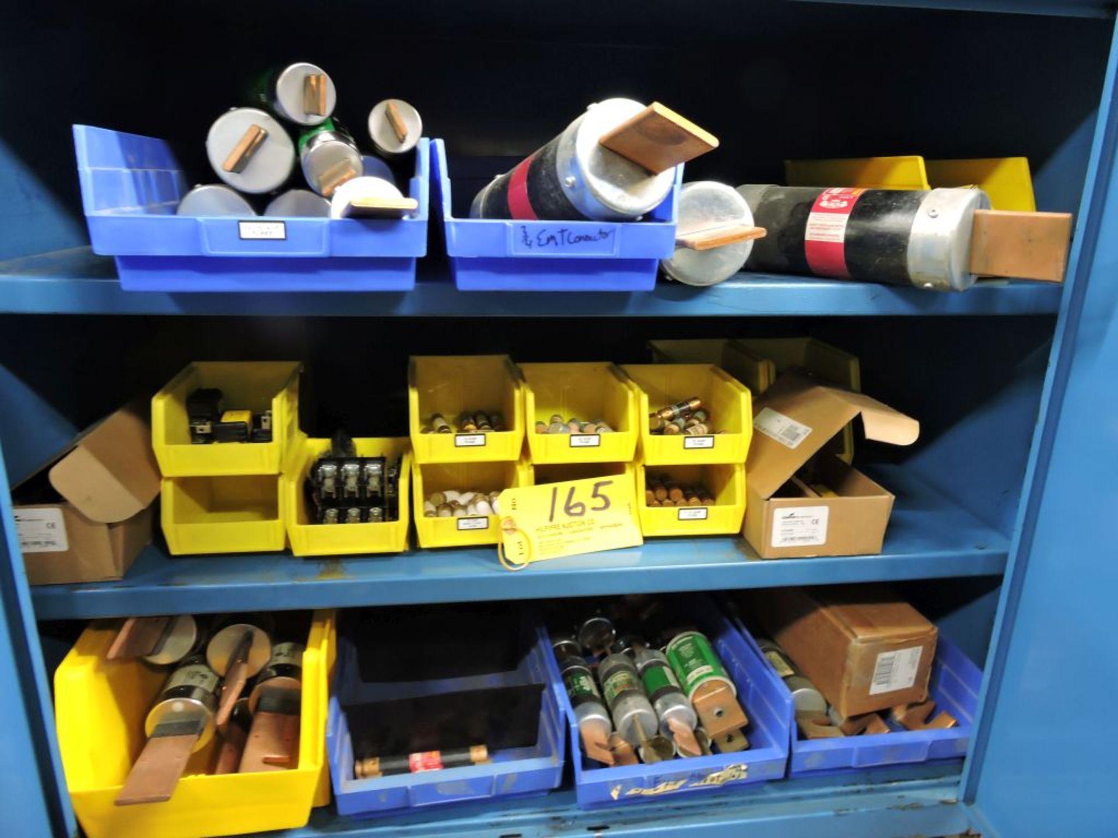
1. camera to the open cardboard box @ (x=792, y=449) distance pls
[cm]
90.6 centimeters
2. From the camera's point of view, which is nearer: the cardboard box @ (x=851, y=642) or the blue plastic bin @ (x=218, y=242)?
The blue plastic bin
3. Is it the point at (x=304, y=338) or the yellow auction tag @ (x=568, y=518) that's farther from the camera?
The point at (x=304, y=338)
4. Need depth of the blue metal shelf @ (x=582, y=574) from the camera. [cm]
88.1 centimeters
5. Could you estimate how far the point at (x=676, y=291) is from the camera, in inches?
32.5 inches
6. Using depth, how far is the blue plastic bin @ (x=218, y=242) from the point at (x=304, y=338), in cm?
41.6 centimeters
